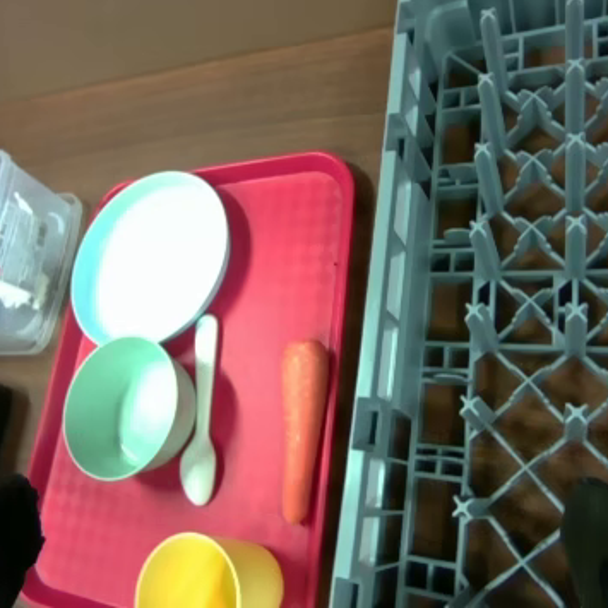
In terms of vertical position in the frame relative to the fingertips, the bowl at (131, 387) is further up.
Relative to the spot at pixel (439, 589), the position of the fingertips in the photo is higher.
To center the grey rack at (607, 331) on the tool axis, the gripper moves 0.19 m to the right and 0.09 m down.
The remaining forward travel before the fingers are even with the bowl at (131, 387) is 0.35 m.
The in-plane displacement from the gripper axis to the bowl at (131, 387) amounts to 0.15 m to the left and 0.21 m down.
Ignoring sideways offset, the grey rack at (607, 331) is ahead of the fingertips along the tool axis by 0.24 m.
